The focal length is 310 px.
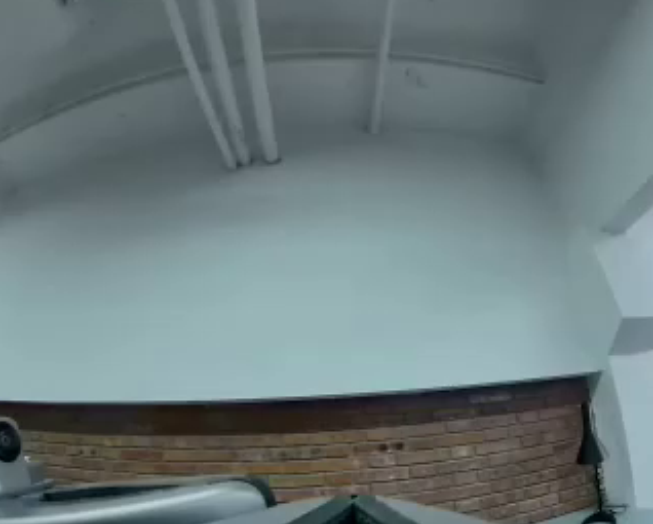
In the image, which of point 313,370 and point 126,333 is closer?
point 313,370

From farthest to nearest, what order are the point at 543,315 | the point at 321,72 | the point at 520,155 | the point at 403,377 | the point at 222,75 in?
1. the point at 520,155
2. the point at 321,72
3. the point at 222,75
4. the point at 543,315
5. the point at 403,377

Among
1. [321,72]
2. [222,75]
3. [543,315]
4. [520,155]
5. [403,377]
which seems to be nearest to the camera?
[403,377]

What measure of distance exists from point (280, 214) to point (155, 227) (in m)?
0.711

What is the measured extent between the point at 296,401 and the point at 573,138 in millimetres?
2115

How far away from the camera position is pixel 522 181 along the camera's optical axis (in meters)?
1.849

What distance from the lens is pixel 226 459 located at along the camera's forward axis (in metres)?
1.133

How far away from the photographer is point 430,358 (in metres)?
1.215

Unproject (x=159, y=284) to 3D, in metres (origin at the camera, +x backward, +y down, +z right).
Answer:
(-1.476, 0.083, -0.830)

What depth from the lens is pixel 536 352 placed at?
121.1 centimetres

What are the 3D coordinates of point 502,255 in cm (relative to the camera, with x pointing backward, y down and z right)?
(-151.0, -6.6, 91.3)

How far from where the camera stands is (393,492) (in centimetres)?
102.7

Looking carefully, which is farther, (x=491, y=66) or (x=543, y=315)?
(x=491, y=66)

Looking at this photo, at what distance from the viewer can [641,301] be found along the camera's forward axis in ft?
3.651

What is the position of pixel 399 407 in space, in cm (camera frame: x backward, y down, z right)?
(-123.2, 63.2, 31.9)

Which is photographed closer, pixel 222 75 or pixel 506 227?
pixel 222 75

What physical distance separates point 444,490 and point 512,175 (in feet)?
6.259

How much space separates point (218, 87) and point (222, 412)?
1567mm

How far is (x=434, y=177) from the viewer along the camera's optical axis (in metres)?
1.823

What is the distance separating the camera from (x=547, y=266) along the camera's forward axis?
4.855 feet

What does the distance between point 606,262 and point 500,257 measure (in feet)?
1.855

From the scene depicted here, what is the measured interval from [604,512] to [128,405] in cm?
222.9

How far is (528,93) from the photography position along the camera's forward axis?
1.821 m
